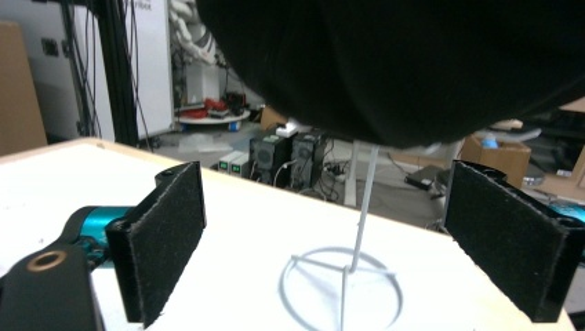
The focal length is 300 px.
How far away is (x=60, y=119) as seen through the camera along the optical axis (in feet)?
6.716

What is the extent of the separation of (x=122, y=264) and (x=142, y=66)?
8.206 ft

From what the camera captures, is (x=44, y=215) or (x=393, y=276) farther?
(x=44, y=215)

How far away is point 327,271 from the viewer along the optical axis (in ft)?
1.177

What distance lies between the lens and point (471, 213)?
8.9 centimetres

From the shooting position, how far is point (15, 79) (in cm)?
158.1

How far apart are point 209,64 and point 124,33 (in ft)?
5.301

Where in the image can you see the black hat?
[413, 62]

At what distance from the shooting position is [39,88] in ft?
6.604

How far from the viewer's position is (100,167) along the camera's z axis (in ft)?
1.907

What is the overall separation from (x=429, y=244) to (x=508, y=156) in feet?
2.658

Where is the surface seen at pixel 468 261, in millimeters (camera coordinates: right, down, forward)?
(233, 128, 396)

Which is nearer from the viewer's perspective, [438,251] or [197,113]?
[438,251]

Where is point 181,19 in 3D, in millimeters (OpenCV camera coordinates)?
(-968, -1265, 2599)

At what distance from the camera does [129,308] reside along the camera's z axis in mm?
64

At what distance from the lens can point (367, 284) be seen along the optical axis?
1.125ft

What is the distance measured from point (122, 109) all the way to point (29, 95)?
2.396ft

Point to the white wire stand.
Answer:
[342, 280]

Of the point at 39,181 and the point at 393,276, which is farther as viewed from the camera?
the point at 39,181
